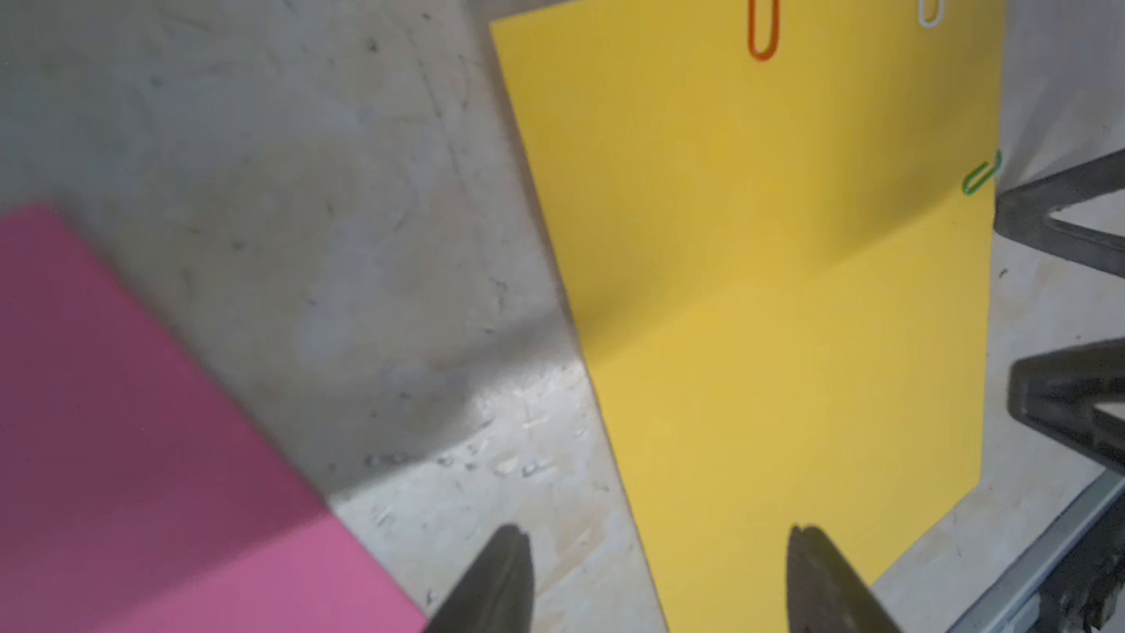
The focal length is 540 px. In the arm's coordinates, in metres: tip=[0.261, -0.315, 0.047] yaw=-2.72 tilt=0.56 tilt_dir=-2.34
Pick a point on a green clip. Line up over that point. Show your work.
Green clip: at (980, 176)
Going straight down, the gripper lands at: (579, 453)
Error right in the image ~ 0.136 m
Error up in the image ~ 0.046 m
Image right, in the arm's axes = (cos(yaw), sin(yaw)) = (cos(-2.72), sin(-2.72)) = (-0.912, -0.409)
Image up, in the arm's axes = (-sin(yaw), cos(yaw)) = (0.409, -0.912)
Move = error right * image right + error up * image up = 0.136 * (-0.912, -0.409) + 0.046 * (0.409, -0.912) = (-0.105, -0.098) m
Target = tip + move = (0.261, -0.315) + (-0.105, -0.098) = (0.156, -0.413) m
Length of the move = sqrt((-0.105)**2 + (-0.098)**2) = 0.144 m
Lined up already (within 0.02 m)? 0.144 >= 0.02, so no
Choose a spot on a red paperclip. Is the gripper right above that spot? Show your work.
Red paperclip: at (761, 56)
Going straight down, the gripper lands at: (579, 453)
Error right in the image ~ 0.044 m
Error up in the image ~ 0.079 m
Image right, in the arm's axes = (cos(yaw), sin(yaw)) = (cos(-2.72), sin(-2.72)) = (-0.912, -0.409)
Image up, in the arm's axes = (-sin(yaw), cos(yaw)) = (0.409, -0.912)
Move = error right * image right + error up * image up = 0.044 * (-0.912, -0.409) + 0.079 * (0.409, -0.912) = (-0.008, -0.090) m
Target = tip + move = (0.261, -0.315) + (-0.008, -0.090) = (0.253, -0.405) m
Length of the move = sqrt((-0.008)**2 + (-0.090)**2) = 0.090 m
Lined up (within 0.02 m)? 0.090 >= 0.02, so no
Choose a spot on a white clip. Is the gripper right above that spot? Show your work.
White clip: at (926, 22)
Going straight down, the gripper lands at: (579, 453)
Error right in the image ~ 0.098 m
Error up in the image ~ 0.087 m
Image right, in the arm's axes = (cos(yaw), sin(yaw)) = (cos(-2.72), sin(-2.72)) = (-0.912, -0.409)
Image up, in the arm's axes = (-sin(yaw), cos(yaw)) = (0.409, -0.912)
Move = error right * image right + error up * image up = 0.098 * (-0.912, -0.409) + 0.087 * (0.409, -0.912) = (-0.054, -0.119) m
Target = tip + move = (0.261, -0.315) + (-0.054, -0.119) = (0.207, -0.434) m
Length of the move = sqrt((-0.054)**2 + (-0.119)**2) = 0.131 m
Lined up (within 0.02 m)? 0.131 >= 0.02, so no
